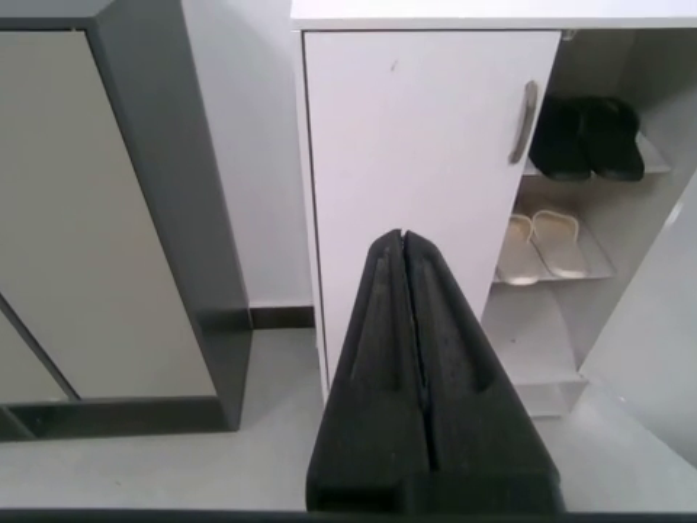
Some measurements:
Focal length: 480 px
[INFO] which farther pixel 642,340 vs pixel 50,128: Pixel 642,340
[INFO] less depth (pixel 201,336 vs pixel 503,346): Pixel 201,336
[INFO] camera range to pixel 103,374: 80.1cm
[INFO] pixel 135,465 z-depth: 92.4cm
